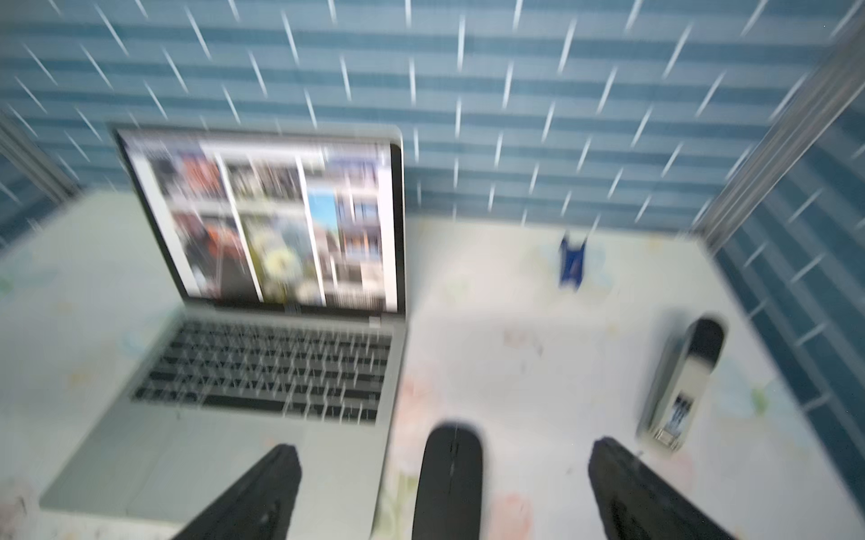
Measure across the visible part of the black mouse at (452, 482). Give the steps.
Real size ≈ 5.9 cm
Endpoints: (418, 481), (482, 484)
Size in pixels = √((482 − 418)² + (484 − 481)²) = 64 px
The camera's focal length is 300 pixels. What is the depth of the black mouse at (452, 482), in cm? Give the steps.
Depth = focal length × real size ÷ size in pixels = 300 × 5.9 ÷ 64 = 27.7 cm
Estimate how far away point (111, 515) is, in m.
0.277
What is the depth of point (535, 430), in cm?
32.5
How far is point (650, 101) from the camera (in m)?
0.406
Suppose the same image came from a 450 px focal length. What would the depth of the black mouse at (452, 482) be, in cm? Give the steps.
Depth = focal length × real size ÷ size in pixels = 450 × 5.9 ÷ 64 = 41.5 cm
